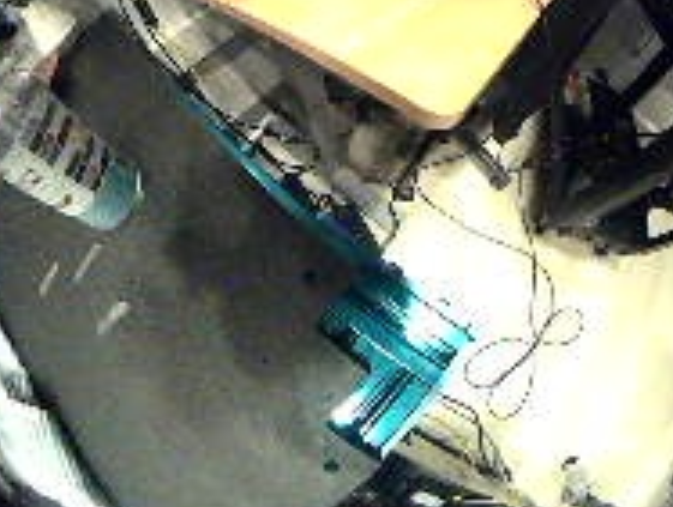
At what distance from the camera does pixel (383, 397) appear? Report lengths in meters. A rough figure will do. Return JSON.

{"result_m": 0.18}

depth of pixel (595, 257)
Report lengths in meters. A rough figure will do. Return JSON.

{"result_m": 0.83}

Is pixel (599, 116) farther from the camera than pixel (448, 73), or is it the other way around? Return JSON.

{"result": "pixel (599, 116)"}

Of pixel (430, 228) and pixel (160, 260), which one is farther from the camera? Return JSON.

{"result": "pixel (430, 228)"}

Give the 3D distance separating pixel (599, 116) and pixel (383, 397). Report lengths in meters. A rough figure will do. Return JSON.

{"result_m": 1.35}

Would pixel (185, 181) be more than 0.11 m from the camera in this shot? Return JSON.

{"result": true}

